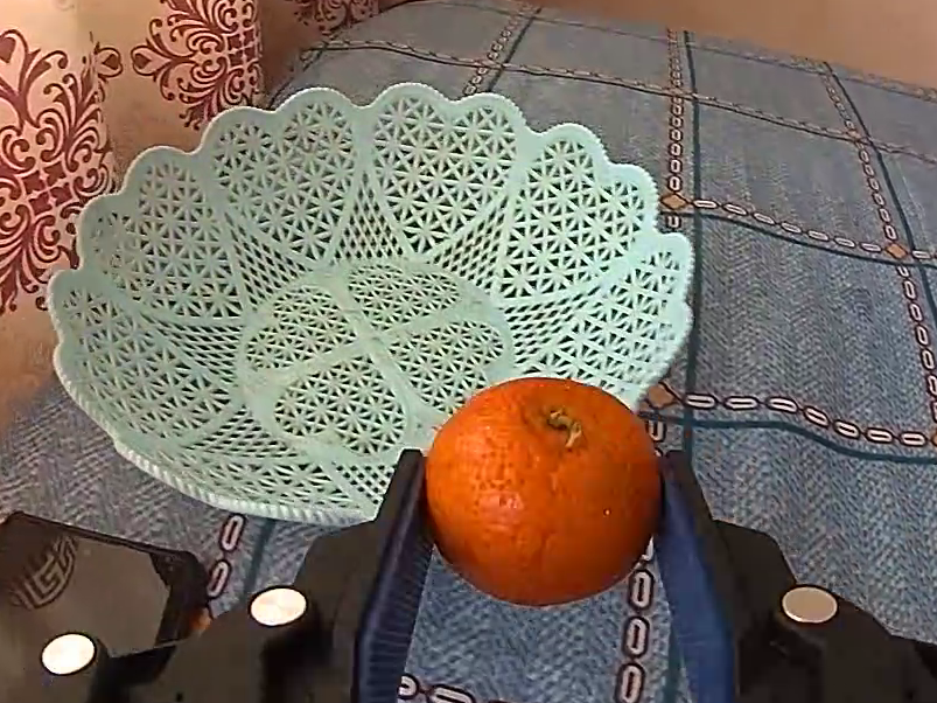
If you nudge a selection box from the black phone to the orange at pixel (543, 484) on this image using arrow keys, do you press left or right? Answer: Right.
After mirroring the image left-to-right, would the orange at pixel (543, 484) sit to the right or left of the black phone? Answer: Left.
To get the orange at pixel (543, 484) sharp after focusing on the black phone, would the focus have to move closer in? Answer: Yes.
